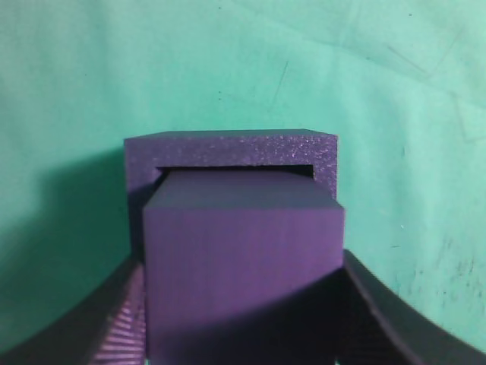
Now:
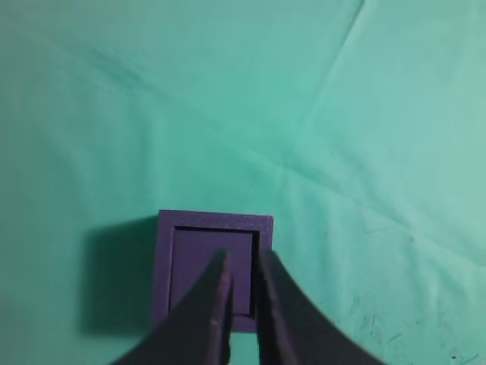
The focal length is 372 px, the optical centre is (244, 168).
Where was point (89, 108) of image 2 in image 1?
out of view
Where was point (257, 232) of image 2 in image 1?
[309, 167]
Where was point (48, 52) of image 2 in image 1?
out of view
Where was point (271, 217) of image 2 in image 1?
[334, 138]
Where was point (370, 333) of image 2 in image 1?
[465, 284]
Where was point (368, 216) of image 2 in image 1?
[470, 116]
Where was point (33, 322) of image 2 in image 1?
out of view
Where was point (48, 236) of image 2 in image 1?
out of view
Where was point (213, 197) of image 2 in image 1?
[221, 107]
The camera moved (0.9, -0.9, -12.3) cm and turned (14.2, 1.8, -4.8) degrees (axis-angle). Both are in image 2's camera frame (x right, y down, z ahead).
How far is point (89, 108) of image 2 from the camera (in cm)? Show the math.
Same point in image 1: out of view, so can't triangulate
Depth by eye ≈ 34.6 cm
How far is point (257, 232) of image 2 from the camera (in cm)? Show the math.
Same point in image 1: (309, 167)
Lens distortion: small
Corrected for the turn = (309, 167) rotated by (-14.2, -1.8, 4.8) degrees = (295, 266)
Disparity in x = 295 - 257 = 38 px
Pixels from centre = 295 - 244 = 51 px
Depth = (focal length · move right - pixels from centre · move ahead) / disparity = (372 · 0.9 - 51 · (-12.3)) / 38 = (334.8 - (-627.3)) / 38 = 962.1 / 38 = 25.3 cm
